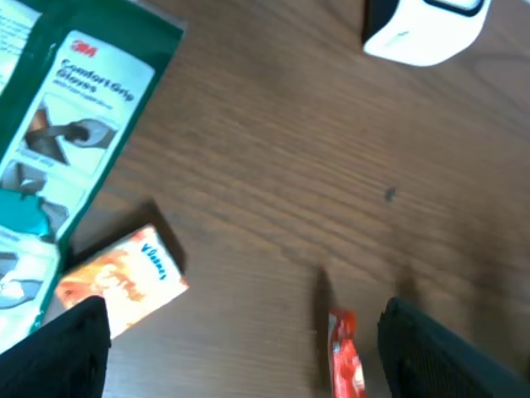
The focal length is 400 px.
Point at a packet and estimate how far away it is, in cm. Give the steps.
Location: (131, 274)
Endpoints: (100, 253), (142, 318)
Size in pixels = sqrt((142 - 100)**2 + (318 - 253)**2) = 77 px
Actual size ~ 5.2 cm
Depth = focal length * actual size / size in pixels = 400 * 5.2 / 77 = 27.0 cm
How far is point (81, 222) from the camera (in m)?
0.278
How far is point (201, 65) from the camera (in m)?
0.313
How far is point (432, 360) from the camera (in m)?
0.071
